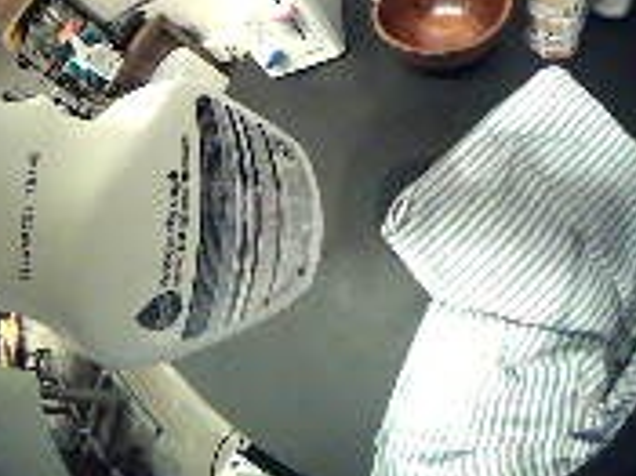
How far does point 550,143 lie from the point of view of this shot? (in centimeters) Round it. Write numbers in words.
twenty-four centimetres
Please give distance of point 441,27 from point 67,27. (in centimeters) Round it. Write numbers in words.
one hundred eighteen centimetres
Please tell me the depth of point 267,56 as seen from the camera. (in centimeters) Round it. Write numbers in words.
thirty-eight centimetres
